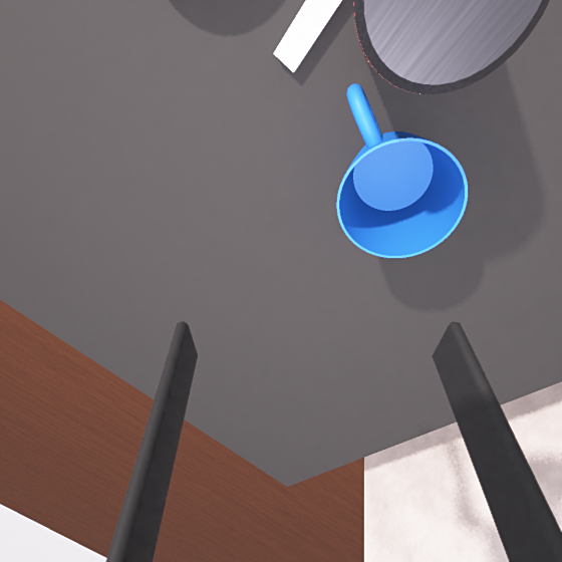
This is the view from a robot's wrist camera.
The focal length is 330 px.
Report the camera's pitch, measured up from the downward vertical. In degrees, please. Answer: 35°
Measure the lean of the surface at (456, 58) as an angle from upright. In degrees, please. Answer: 90°
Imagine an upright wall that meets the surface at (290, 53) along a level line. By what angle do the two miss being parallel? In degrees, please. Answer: 90°
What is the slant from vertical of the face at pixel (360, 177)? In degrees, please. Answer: 90°
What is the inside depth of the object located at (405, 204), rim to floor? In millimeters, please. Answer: 68 mm
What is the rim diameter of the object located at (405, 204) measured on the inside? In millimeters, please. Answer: 76 mm
